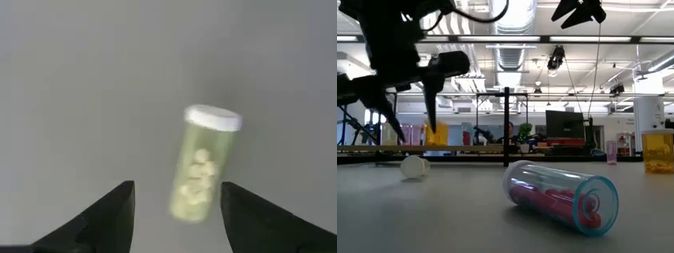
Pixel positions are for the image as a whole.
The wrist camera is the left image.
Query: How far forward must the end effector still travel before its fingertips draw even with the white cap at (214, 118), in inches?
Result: Roughly 1.5 inches.
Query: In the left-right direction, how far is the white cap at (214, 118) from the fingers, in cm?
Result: 2.1 centimeters to the right.
